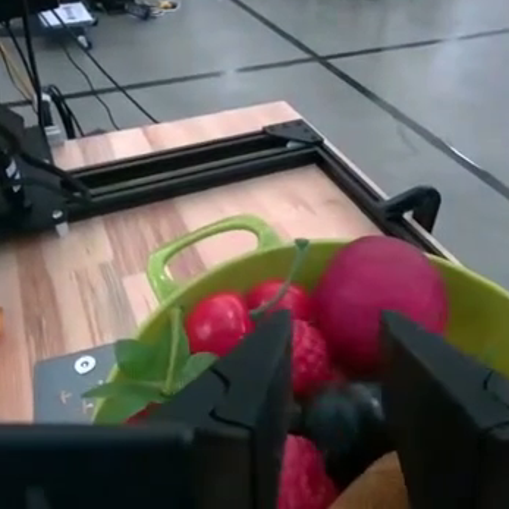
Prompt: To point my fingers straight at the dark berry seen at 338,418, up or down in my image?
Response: Down.

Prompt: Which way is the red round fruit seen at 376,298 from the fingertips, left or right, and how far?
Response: Right 15 millimeters.

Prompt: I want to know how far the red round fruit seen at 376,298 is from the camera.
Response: Around 151 millimeters.

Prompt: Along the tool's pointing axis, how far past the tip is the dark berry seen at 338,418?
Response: Around 11 millimeters.

